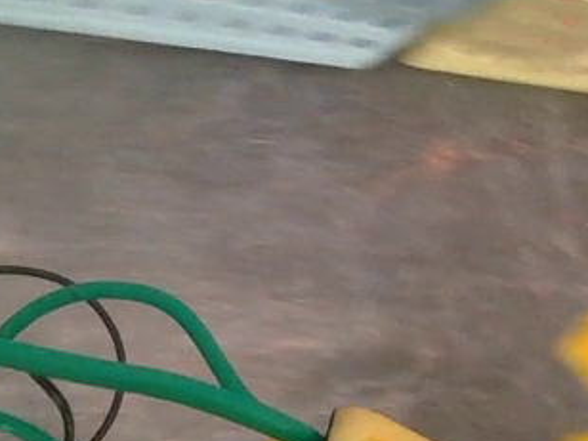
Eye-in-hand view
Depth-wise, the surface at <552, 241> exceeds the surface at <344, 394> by 5.7cm.
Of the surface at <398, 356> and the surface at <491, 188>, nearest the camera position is the surface at <398, 356>.
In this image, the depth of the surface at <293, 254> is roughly 24.2cm.
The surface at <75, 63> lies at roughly 22.5cm from the camera.
